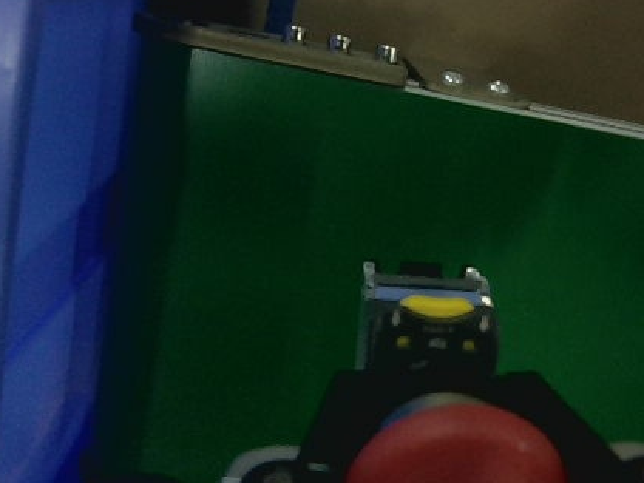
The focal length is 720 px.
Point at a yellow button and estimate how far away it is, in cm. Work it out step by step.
Pixel: (439, 307)
Endpoints: (402, 304), (472, 310)
Span in the image = √((472 − 402)² + (310 − 304)²) = 70 px
True span ≈ 1.5 cm
Distance from the camera = focal length × true span ÷ span in the image = 720 × 1.5 ÷ 70 = 15.4 cm
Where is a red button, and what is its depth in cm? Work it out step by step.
Pixel: (456, 462)
Endpoints: (352, 463), (561, 463)
Span in the image = 561 − 352 = 209 px
True span ≈ 3.3 cm
Distance from the camera = focal length × true span ÷ span in the image = 720 × 3.3 ÷ 209 = 11.4 cm
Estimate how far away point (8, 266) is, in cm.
15.2
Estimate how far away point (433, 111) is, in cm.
21.5
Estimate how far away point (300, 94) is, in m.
0.21
